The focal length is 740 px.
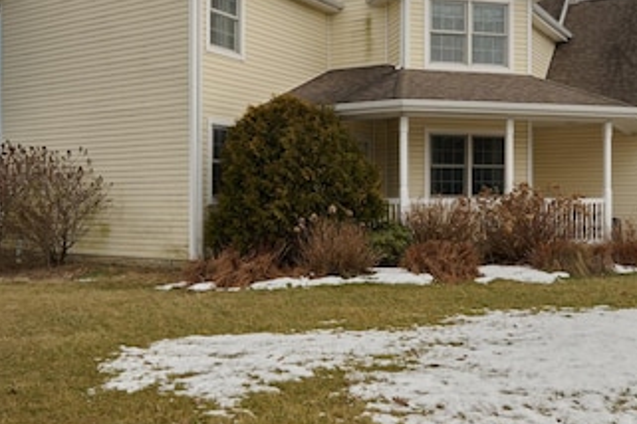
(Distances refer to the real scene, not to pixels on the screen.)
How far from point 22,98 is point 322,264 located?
8.18 meters

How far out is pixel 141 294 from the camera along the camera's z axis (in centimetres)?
1101

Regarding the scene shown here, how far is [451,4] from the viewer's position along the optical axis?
15.8 m

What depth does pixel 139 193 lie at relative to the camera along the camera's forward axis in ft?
46.5

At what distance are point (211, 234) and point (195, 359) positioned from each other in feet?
21.4

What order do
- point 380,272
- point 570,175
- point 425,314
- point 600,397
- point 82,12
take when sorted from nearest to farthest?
1. point 600,397
2. point 425,314
3. point 380,272
4. point 82,12
5. point 570,175

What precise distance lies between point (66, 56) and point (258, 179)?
5.58m

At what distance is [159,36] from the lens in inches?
537

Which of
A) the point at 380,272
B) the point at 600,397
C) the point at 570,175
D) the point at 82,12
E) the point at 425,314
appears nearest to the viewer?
the point at 600,397

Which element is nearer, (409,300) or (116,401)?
(116,401)

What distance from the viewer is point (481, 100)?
14116mm

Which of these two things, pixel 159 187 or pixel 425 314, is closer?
pixel 425 314

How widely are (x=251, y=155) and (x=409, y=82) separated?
402cm

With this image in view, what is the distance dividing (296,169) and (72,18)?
6.27 m

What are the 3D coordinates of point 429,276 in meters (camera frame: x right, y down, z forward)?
(1.76, 1.00, 11.79)

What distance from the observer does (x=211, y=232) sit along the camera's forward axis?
13153 millimetres

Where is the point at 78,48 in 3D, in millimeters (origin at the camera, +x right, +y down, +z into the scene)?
(-4924, -3363, 14909)

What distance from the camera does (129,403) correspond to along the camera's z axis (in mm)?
5487

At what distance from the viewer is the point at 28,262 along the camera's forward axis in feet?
48.4

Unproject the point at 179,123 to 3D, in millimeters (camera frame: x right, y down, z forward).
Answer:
(-2558, -1640, 13518)

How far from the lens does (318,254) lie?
11868 mm

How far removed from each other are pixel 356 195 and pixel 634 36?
11.1m
